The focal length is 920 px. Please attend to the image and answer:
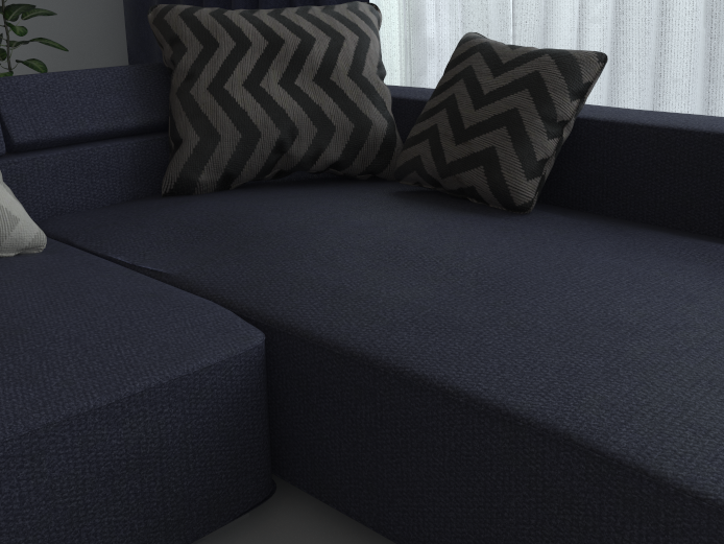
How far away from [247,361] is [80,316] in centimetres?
27

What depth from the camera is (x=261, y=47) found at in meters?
2.16

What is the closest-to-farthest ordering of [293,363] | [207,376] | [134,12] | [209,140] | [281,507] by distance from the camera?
[207,376] < [293,363] < [281,507] < [209,140] < [134,12]

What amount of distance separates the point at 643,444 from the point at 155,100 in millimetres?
1555

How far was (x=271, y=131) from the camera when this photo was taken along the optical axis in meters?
2.11

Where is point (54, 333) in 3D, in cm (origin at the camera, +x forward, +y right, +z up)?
(137, -44, -8)

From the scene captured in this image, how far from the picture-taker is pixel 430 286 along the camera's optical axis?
1462 millimetres

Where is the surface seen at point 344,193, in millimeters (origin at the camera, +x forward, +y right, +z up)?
(2068, -39, 175)

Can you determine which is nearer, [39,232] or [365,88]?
[39,232]

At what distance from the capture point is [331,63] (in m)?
2.17

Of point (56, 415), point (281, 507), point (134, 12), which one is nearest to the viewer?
point (56, 415)

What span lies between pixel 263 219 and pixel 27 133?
0.58 m

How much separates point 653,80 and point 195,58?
123cm

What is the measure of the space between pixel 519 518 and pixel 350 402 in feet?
0.99

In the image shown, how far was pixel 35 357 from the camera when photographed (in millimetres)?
1297

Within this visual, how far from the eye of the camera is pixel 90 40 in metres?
4.16

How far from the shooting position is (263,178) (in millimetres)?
2184

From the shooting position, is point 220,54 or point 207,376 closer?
point 207,376

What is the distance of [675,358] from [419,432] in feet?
1.13

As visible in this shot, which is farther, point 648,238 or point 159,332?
point 648,238

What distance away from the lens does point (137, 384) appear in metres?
1.25

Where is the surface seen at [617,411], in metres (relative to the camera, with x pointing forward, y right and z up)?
(1.08, 0.30, -0.16)

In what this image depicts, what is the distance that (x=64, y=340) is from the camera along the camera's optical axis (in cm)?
135
